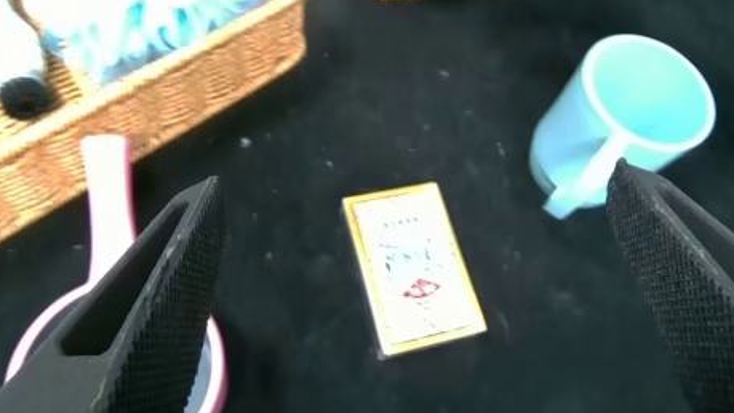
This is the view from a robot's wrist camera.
As seen in the photo, which lies farther from the camera: the spot at [459, 175] or the spot at [571, 95]? The spot at [459, 175]
Less than 60 cm between the lens and the spot at [699, 104]? Yep
Looking at this photo, would you say the spot at [677, 296] is nearer to the camera than the spot at [429, 60]? Yep
i need the depth for the spot at [240, 272]
Report lengths in cm. Approximately 30.7 cm
